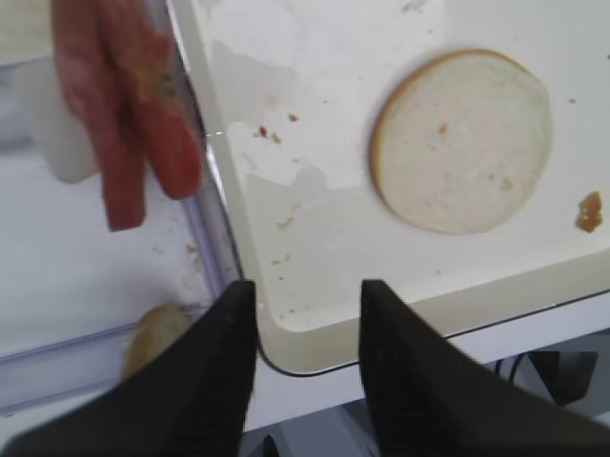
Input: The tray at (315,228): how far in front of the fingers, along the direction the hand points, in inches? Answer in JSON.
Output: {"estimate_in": 4.8}
